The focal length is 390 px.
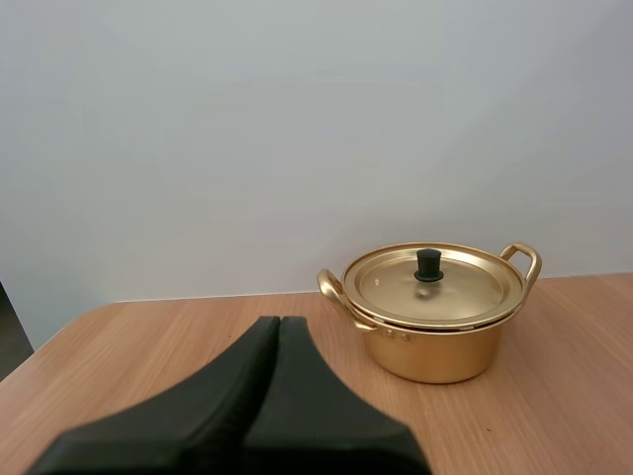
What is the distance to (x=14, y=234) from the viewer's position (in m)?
0.49

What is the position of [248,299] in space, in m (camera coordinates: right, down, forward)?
(-0.099, 0.083, 0.511)

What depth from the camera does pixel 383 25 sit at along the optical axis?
397 mm

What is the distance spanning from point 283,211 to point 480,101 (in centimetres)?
25.9

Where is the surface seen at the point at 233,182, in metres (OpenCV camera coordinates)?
(-0.108, -0.065, 0.463)

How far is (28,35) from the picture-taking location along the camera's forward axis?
1.326ft

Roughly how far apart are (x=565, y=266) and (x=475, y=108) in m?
0.24

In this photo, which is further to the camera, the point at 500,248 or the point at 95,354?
the point at 500,248

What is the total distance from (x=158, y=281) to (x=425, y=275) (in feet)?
1.16

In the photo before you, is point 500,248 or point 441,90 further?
point 500,248

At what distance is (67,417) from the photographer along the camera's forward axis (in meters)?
0.34

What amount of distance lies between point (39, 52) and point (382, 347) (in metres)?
0.47

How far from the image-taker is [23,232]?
0.49 m

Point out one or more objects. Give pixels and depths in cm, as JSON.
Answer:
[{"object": "pot", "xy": [435, 332], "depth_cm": 30.3}, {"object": "lid", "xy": [432, 285], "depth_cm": 35.4}]

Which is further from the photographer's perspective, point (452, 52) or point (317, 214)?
point (317, 214)

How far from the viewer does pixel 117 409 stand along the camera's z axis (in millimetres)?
340

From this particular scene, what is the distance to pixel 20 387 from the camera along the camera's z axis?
381mm

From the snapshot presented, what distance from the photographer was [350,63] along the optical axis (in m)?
0.41
